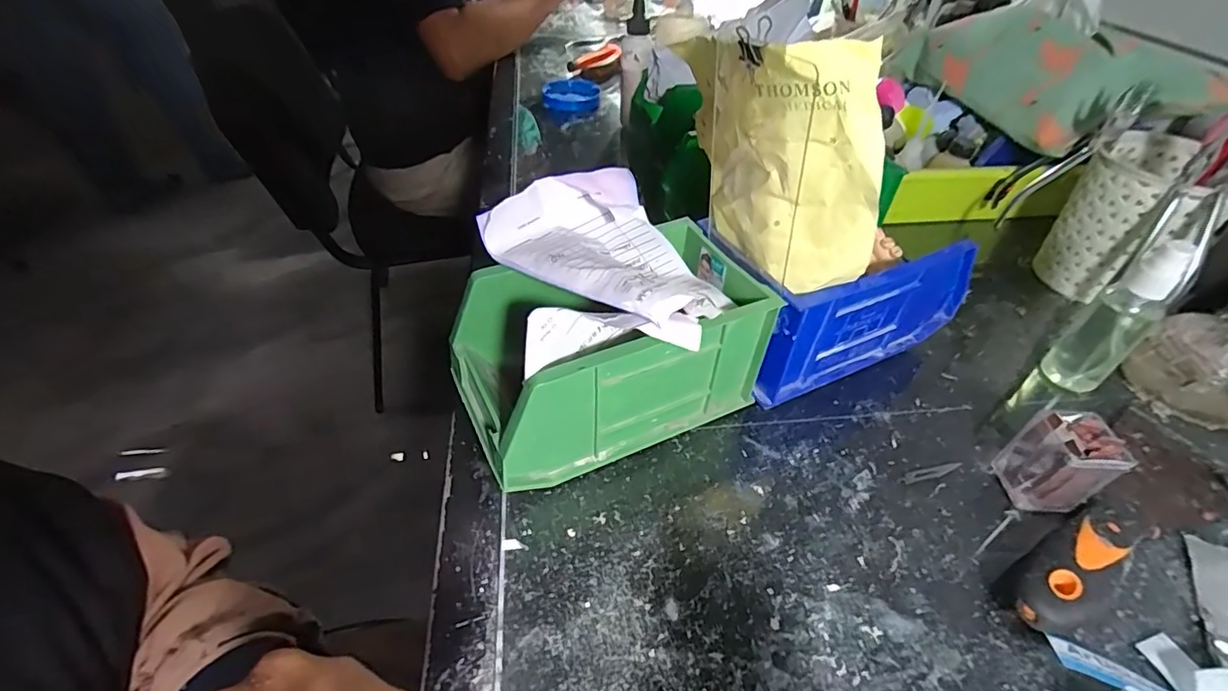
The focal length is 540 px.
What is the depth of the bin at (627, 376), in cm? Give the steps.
Edge pixels: (469, 420), (774, 292)
Real size ~ 20.0 cm
Size in the image = sqrt((774 - 469)**2 + (420 - 292)**2) = 331 px
Distance from the camera = focal length * real size / size in the image = 540 * 20.0 / 331 = 32.6 cm
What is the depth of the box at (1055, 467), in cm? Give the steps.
Edge pixels: (1007, 495), (1108, 425)
Real size ~ 6.8 cm
Size in the image = sqrt((1108 - 1007)**2 + (495 - 425)**2) = 123 px
Distance from the camera = focal length * real size / size in the image = 540 * 6.8 / 123 = 29.9 cm
